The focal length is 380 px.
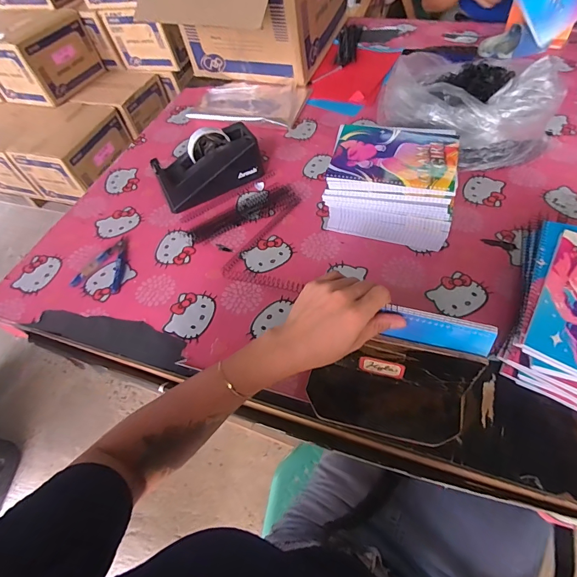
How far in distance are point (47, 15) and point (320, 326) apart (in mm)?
2630

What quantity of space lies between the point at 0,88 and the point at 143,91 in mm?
791

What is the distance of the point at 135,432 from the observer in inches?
15.89

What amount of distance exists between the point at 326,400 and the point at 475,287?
294 millimetres

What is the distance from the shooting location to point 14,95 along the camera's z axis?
7.139 feet

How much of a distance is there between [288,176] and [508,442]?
0.593 meters

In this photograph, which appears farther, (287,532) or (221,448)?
(221,448)

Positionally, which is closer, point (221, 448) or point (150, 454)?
point (150, 454)

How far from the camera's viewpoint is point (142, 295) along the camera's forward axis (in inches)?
25.50

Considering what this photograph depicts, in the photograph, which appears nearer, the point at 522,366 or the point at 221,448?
the point at 522,366

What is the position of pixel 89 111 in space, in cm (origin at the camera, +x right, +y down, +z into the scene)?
(-103.8, -93.4, 200.3)

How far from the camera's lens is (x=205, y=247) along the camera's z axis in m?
0.693

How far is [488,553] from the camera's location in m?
0.481

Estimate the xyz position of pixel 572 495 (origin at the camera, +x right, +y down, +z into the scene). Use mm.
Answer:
(318, 230, 413)

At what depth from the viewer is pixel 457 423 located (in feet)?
1.529

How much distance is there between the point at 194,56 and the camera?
1017 millimetres

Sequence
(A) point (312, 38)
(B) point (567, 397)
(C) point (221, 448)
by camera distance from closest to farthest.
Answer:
(B) point (567, 397) → (A) point (312, 38) → (C) point (221, 448)

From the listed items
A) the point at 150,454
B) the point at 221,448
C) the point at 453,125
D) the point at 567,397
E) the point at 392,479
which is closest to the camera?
the point at 150,454

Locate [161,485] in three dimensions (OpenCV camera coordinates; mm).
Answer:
(-412, 645, 1298)

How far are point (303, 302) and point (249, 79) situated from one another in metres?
0.878

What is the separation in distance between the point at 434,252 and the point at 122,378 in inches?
55.87

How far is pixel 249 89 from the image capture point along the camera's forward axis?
1.018 m

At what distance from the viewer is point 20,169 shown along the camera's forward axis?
6.266 feet
